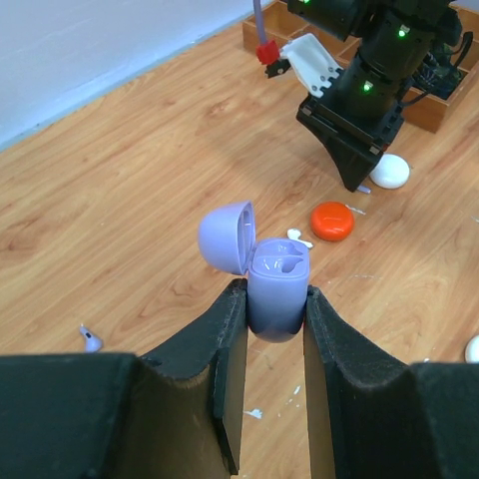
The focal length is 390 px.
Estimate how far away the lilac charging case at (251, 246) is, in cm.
13.0
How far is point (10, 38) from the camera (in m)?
0.484
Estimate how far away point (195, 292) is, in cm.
40.5
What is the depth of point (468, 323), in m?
0.388
